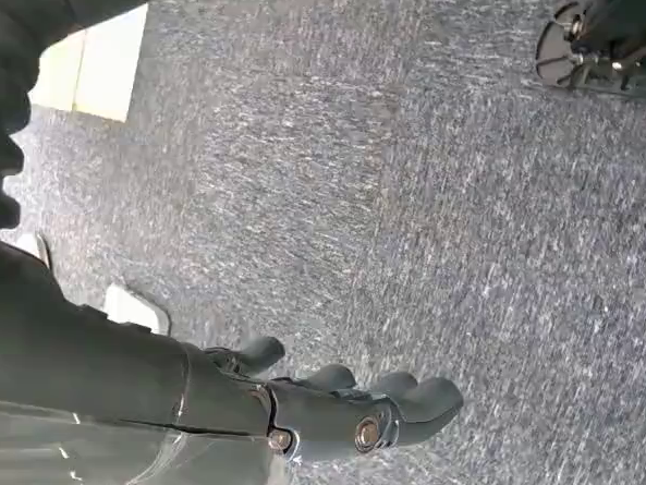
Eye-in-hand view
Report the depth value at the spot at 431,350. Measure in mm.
654 millimeters.
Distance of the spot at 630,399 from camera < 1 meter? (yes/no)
Yes.
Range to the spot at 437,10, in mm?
643 millimeters.
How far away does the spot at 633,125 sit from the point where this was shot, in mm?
494 millimeters.
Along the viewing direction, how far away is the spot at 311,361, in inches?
31.7 inches.
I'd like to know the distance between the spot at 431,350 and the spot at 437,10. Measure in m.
0.469 meters.
